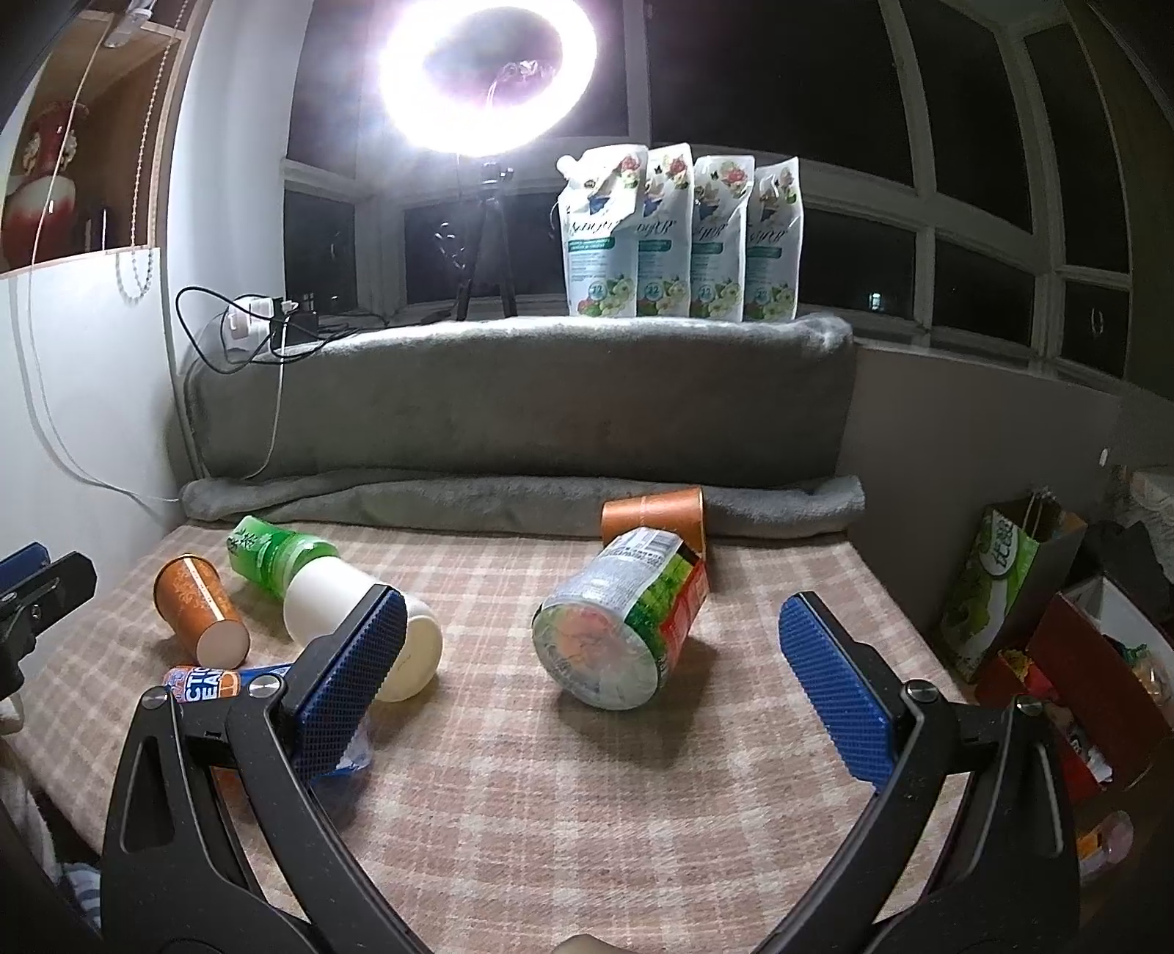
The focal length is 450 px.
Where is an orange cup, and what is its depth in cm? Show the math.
Pixel: (679, 511)
Endpoints: (601, 528), (703, 522)
Size in pixels = √((703 - 601)² + (528 - 522)²) = 102 px
True size ≈ 8.3 cm
Depth = focal length × true size / size in pixels = 450 × 8.3 / 102 = 36.6 cm
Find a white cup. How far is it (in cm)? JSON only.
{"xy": [328, 588], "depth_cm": 24.0}
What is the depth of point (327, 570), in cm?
25.4
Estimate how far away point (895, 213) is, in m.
0.93
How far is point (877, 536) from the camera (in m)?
0.47
